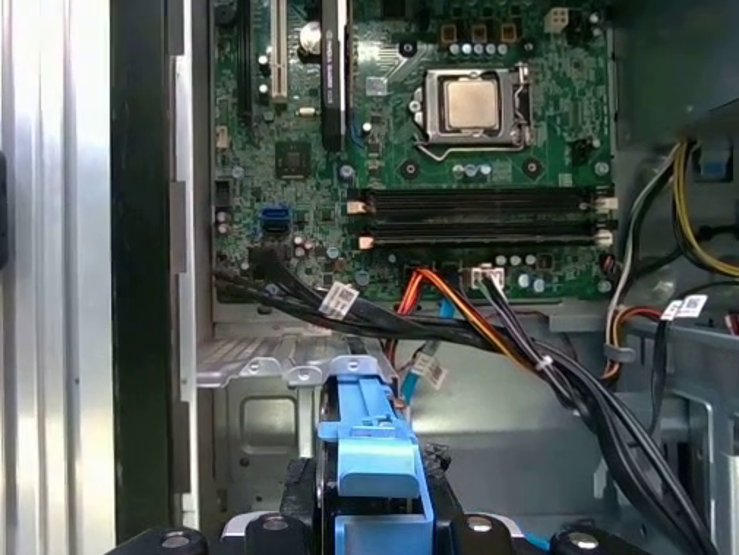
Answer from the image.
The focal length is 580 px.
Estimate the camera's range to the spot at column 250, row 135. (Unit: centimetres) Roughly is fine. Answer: 35
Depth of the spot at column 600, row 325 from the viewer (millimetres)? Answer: 371
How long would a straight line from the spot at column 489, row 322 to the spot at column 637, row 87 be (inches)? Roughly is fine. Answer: 7
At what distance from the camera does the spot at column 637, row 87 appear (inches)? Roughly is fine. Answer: 14
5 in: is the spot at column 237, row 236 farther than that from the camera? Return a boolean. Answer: True
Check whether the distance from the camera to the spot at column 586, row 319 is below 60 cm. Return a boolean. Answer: True
